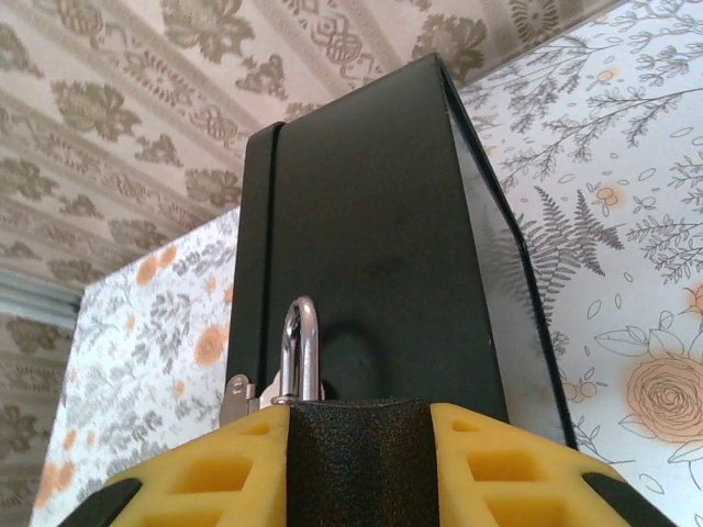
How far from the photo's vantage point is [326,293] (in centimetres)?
12.5

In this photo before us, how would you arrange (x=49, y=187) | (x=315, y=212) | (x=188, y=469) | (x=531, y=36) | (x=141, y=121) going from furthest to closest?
1. (x=49, y=187)
2. (x=141, y=121)
3. (x=531, y=36)
4. (x=315, y=212)
5. (x=188, y=469)

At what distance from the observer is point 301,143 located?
0.160 m

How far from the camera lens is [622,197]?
10.42 inches

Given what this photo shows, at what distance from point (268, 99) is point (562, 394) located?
1.086 feet

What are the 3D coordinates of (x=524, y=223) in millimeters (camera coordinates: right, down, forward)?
(116, -27, 293)

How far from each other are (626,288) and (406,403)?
0.226m

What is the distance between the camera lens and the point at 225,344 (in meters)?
0.410

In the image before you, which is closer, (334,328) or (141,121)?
(334,328)

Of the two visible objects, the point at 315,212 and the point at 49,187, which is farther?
the point at 49,187

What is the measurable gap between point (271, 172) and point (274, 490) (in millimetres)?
122

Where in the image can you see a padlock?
(299, 357)

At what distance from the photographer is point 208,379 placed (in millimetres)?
405

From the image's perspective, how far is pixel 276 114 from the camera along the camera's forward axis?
403 mm

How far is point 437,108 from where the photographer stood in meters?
0.128

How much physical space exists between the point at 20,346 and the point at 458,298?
71.1cm

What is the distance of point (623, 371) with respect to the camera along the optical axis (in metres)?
0.231

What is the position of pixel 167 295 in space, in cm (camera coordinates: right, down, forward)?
(-21.6, 3.8, 49.4)
